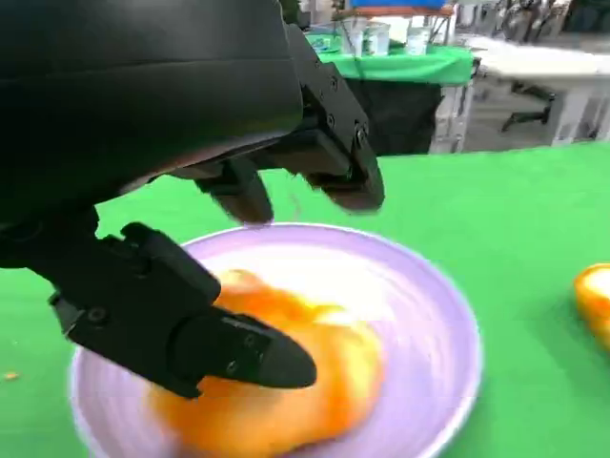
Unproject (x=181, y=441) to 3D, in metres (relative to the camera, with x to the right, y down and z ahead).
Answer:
(-0.050, 0.082, 0.143)

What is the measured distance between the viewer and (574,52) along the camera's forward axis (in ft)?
3.97

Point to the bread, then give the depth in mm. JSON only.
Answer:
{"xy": [329, 382], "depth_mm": 150}

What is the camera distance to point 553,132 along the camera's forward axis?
1.00 m

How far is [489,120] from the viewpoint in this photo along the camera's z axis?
3095 mm

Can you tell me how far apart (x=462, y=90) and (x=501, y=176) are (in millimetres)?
533

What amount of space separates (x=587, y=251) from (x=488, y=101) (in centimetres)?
395.7

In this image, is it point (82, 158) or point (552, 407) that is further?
point (552, 407)

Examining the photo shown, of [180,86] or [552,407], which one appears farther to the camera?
[552,407]

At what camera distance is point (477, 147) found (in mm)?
2496

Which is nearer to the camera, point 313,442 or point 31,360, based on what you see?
point 313,442

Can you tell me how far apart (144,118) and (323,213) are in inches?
11.32

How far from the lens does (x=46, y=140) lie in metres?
0.05

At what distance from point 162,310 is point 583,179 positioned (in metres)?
0.46

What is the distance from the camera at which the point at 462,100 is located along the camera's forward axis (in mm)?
869

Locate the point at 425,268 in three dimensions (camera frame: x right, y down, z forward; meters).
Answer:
(0.069, 0.023, 0.226)

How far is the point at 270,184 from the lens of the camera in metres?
0.41

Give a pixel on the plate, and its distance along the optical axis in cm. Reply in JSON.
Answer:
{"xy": [429, 315], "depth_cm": 20.9}

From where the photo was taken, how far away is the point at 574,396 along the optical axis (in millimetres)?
176
